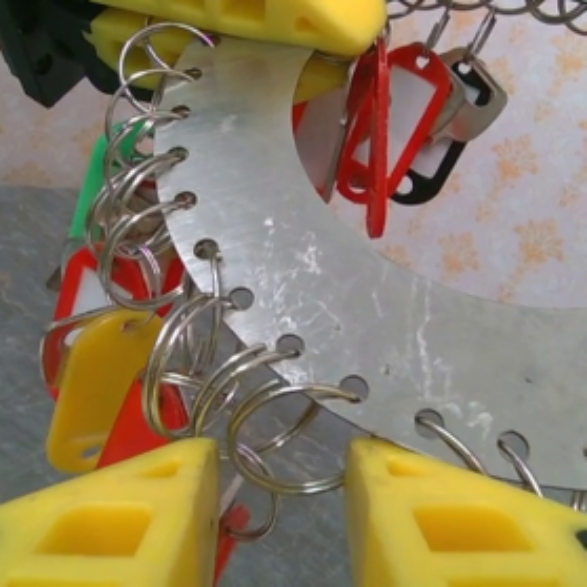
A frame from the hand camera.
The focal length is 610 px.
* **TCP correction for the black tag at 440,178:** right: 47 millimeters, up: 9 millimeters
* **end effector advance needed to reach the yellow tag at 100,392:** 36 millimeters
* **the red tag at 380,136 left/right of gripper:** right
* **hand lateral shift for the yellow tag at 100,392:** left: 41 millimeters
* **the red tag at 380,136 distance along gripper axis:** 69 millimeters
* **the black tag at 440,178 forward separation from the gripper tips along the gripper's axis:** 104 millimeters
